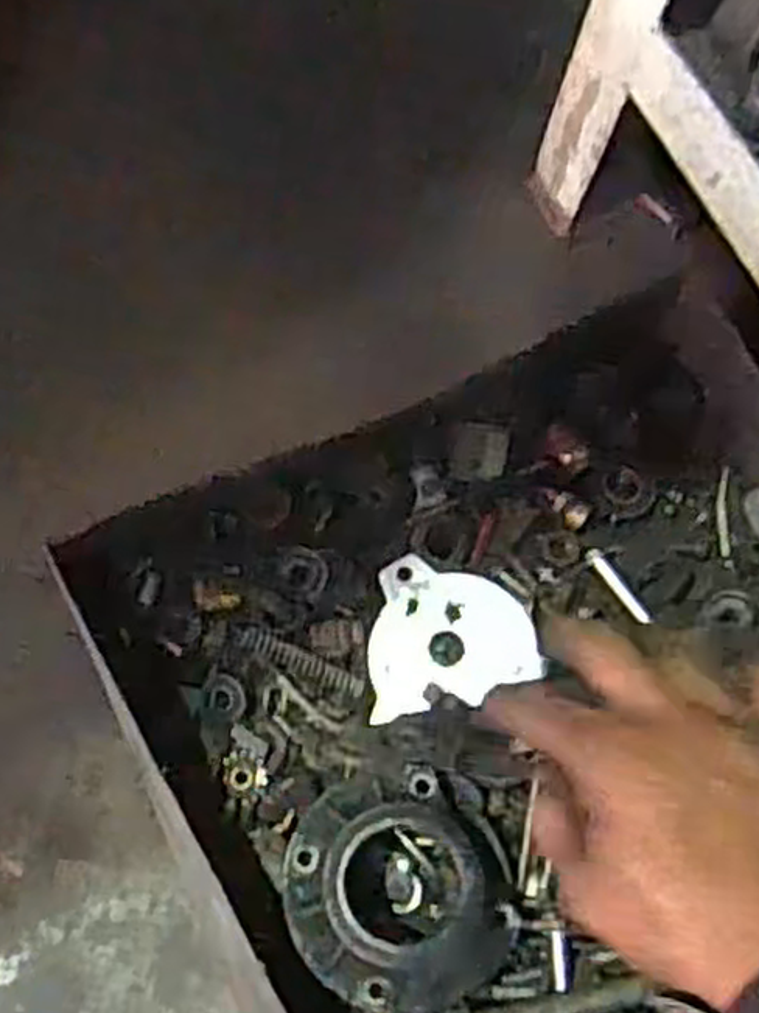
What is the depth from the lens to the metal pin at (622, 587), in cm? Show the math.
Edges: (588, 550), (647, 626)
Actual size across the view ≈ 4.3 cm
Size in pixels = √((647 − 588)² + (626 − 550)²) = 96 px
Focal length ≈ 1110 px
Distance = focal length × actual size / size in pixels = 1110 × 4.3 / 96 = 49.7 cm
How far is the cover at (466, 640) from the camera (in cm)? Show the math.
Edges: (366, 658), (545, 658)
Actual size across the view ≈ 7.7 cm
Size in pixels = 545 − 366 = 179 px
Distance = focal length × actual size / size in pixels = 1110 × 7.7 / 179 = 47.7 cm
